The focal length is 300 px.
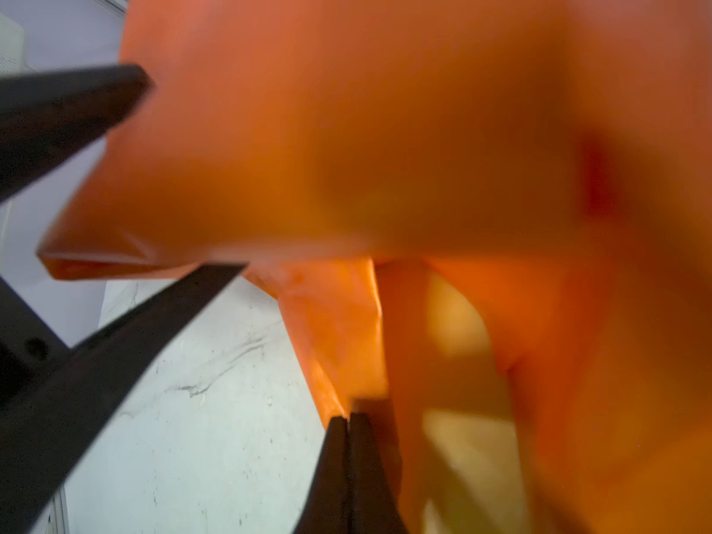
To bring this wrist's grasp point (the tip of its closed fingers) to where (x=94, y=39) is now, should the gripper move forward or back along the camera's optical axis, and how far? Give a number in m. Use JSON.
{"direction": "forward", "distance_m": 0.354}

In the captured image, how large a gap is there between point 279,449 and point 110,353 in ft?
0.318

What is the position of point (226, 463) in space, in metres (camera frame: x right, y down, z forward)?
(-0.072, 0.102, 0.166)

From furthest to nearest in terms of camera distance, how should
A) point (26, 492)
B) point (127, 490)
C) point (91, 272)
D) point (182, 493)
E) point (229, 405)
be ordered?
point (127, 490)
point (182, 493)
point (229, 405)
point (91, 272)
point (26, 492)

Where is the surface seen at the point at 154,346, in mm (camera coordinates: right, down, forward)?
(-49, 18, 72)

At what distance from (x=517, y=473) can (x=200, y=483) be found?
185 mm

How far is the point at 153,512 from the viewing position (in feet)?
0.719

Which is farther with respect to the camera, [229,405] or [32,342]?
[229,405]

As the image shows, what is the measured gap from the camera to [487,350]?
8.7 cm

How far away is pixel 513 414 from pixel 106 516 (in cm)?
40.2

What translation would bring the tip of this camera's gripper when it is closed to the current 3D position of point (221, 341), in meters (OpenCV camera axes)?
(-0.083, -0.005, 0.092)

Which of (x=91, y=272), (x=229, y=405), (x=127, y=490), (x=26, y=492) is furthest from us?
(x=127, y=490)

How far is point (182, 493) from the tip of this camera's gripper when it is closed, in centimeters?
17.2

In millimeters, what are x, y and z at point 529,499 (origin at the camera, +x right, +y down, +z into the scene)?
(43, 53, 77)

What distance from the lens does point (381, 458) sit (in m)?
0.092

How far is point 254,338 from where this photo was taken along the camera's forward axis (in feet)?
0.543

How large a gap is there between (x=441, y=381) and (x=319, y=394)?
0.048m

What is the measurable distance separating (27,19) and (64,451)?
637 millimetres

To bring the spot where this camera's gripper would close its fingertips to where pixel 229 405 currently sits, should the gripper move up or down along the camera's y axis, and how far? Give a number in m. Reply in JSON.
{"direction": "down", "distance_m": 0.026}

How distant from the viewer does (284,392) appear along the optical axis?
0.143m

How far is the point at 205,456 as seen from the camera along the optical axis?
7.15 inches

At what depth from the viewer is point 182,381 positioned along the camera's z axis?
0.220 meters

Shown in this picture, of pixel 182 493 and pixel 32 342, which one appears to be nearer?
pixel 32 342

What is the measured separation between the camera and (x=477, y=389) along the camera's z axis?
3.44 inches

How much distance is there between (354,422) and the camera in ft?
0.292

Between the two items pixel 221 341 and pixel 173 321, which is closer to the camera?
pixel 173 321
